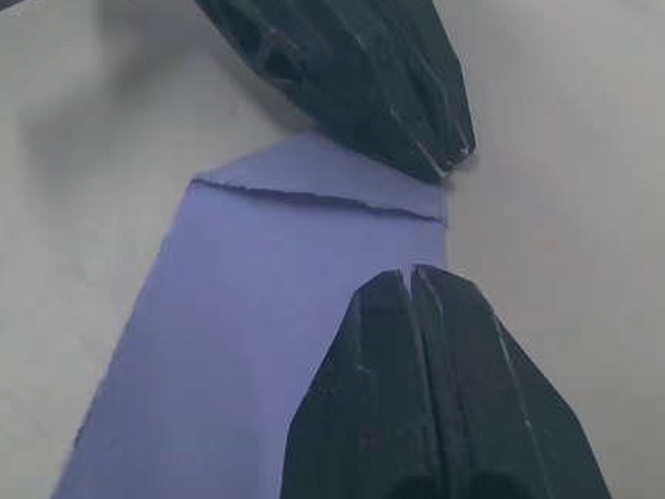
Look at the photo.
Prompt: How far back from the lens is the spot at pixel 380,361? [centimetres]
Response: 6.9 cm.

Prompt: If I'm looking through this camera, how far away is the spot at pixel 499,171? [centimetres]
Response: 12.1 cm.

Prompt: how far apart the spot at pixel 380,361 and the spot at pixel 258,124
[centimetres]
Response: 7.3 cm.

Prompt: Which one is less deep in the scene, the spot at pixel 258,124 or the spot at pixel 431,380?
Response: The spot at pixel 431,380.

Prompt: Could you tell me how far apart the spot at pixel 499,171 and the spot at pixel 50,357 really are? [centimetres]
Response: 9.0 cm.

